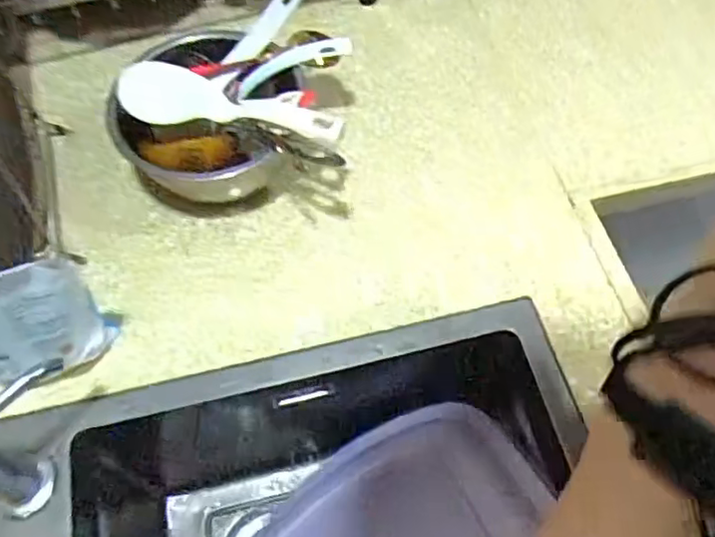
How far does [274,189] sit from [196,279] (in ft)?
0.354

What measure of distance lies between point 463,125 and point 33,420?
0.470 m

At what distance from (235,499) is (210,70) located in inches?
16.89

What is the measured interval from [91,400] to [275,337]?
0.495ft

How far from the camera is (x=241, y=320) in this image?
533 millimetres

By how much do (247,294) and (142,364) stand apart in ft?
0.334

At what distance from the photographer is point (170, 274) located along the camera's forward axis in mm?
558

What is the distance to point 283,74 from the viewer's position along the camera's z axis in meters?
0.566

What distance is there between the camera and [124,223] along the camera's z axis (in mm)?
580

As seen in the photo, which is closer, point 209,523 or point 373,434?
point 373,434

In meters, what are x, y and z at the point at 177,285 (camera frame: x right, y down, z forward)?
(-0.156, 0.015, 0.552)

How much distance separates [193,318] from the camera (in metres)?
0.536

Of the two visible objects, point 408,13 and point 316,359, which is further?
point 408,13

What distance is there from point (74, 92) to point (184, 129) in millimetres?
204

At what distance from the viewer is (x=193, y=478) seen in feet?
2.185

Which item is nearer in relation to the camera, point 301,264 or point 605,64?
point 301,264

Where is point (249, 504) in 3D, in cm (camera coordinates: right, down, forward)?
(-11.3, 24.7, 67.1)

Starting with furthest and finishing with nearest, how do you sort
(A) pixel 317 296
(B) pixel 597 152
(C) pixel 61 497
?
(B) pixel 597 152, (A) pixel 317 296, (C) pixel 61 497

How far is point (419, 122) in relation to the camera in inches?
25.34

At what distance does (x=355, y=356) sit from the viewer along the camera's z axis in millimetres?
518

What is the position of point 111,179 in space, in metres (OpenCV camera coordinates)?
(-0.231, -0.084, 0.600)

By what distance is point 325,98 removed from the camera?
64.5 centimetres

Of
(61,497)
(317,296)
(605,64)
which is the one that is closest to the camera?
(61,497)
